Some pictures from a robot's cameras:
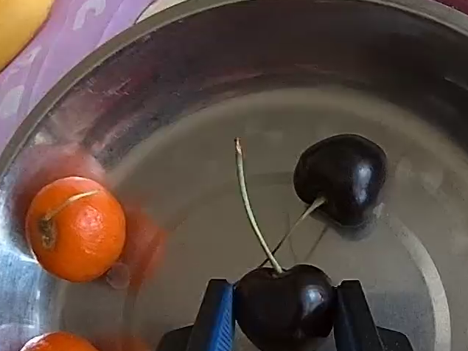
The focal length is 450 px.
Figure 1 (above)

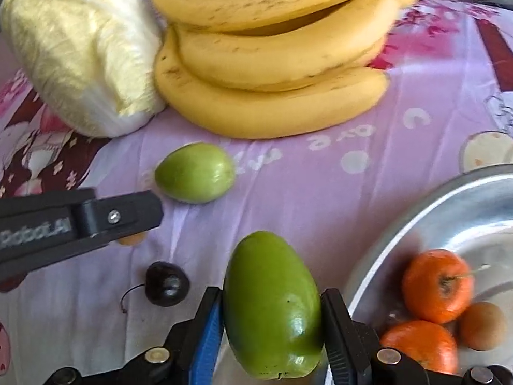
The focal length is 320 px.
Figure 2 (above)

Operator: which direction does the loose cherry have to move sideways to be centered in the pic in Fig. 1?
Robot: Left.
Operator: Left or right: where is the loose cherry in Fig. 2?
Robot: Left.
